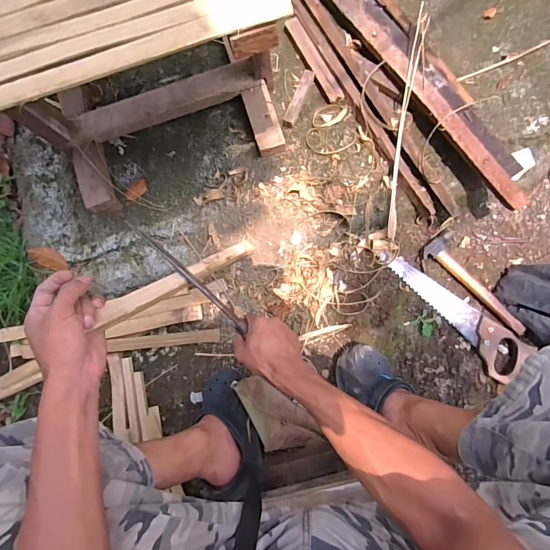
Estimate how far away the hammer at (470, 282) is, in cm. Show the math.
Edge pixels: (435, 237), (520, 336)
Physical span across the line of sight ≈ 26.8 cm
Span in pixels = sqrt((520 - 435)^2 + (336 - 237)^2) = 130 px
Focal length ≈ 370 px
Depth = focal length * physical span / span in pixels = 370 * 26.8 / 130 = 76.3 cm
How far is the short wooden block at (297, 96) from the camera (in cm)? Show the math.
Edge pixels: (310, 70), (286, 127)
Physical span across the line of sight ≈ 13.3 cm
Span in pixels = sqrt((310 - 286)^2 + (127 - 70)^2) = 62 px
Depth = focal length * physical span / span in pixels = 370 * 13.3 / 62 = 79.4 cm
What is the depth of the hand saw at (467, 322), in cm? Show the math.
Edge pixels: (386, 264), (524, 361)
Physical span across the line of sight ≈ 34.6 cm
Span in pixels = sqrt((524 - 386)^2 + (361 - 264)^2) = 169 px
Depth = focal length * physical span / span in pixels = 370 * 34.6 / 169 = 75.8 cm
